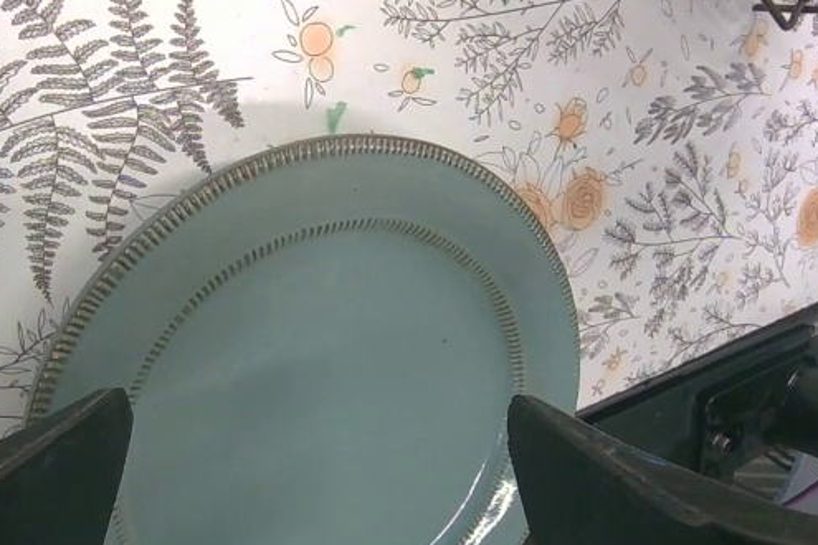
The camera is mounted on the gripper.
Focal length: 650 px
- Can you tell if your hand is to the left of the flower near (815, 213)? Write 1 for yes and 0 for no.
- 1
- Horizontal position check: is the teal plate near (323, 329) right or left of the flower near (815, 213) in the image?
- Left.
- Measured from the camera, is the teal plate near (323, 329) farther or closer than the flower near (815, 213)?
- Closer.
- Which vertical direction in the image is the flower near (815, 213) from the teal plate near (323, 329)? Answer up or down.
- Up.
